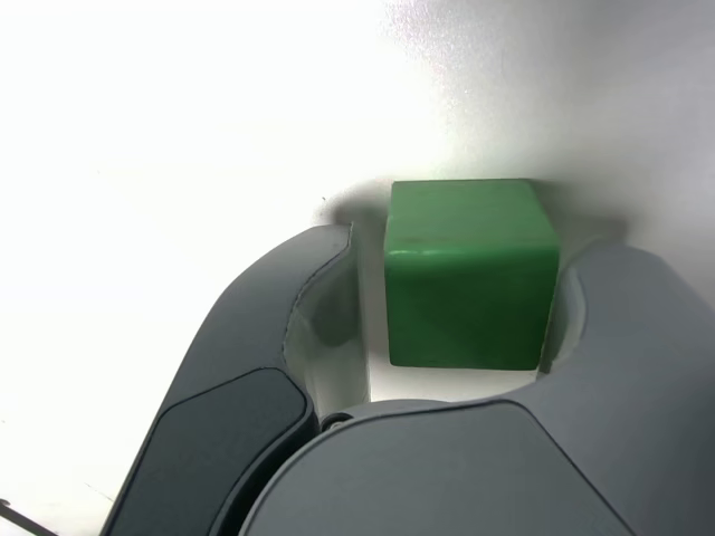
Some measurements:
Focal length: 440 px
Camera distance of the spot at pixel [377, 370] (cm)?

18.0 centimeters from the camera.

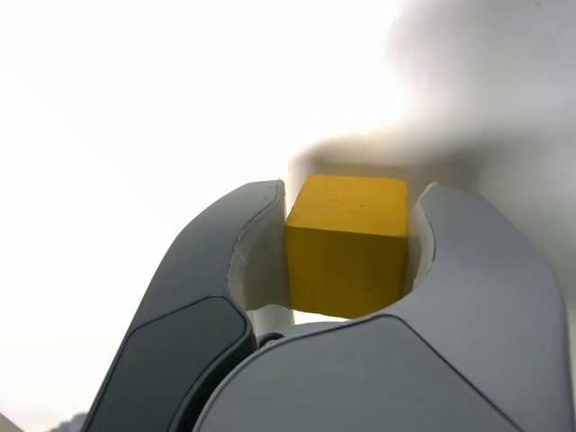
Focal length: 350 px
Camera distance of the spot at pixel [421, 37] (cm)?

13.0 centimeters from the camera.

